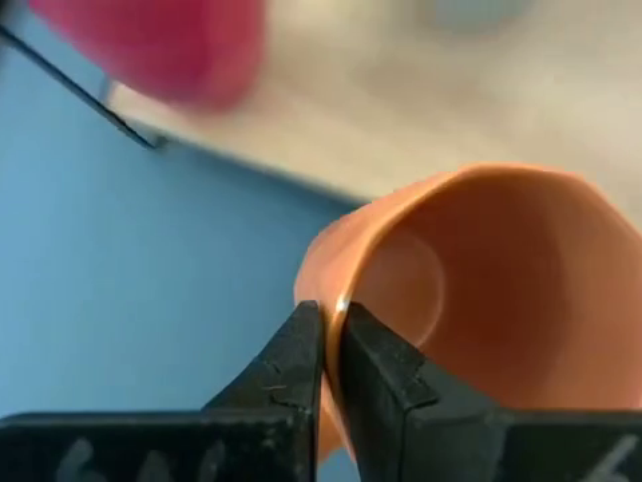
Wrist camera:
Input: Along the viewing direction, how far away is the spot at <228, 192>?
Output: The estimated depth of the spot at <228, 192> from the camera is 0.251 metres.
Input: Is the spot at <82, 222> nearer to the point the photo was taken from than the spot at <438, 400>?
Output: no
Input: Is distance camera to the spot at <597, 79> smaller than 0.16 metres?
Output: no
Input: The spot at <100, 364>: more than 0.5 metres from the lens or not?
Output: no
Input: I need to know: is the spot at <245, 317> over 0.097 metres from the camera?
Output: yes
